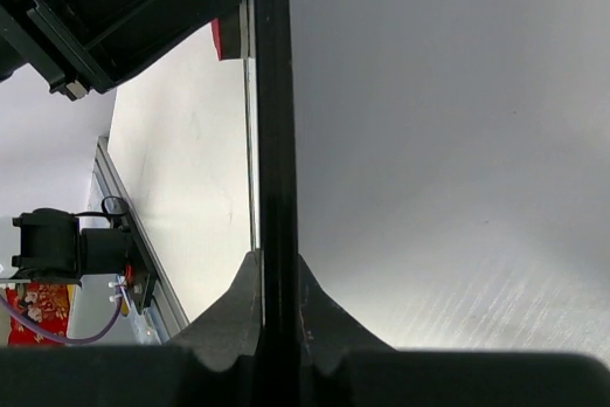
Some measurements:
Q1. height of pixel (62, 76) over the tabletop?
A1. It's 0.155 m up.

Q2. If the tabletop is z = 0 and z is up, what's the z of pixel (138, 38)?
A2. Its height is 0.124 m.

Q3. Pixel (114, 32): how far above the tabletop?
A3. Its height is 0.135 m.

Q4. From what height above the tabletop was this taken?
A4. It's 0.187 m up.

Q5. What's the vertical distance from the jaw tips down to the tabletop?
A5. The drop is 0.103 m.

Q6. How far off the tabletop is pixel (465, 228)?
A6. It's 0.000 m up.

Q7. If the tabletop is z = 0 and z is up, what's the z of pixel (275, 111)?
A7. It's 0.133 m up.

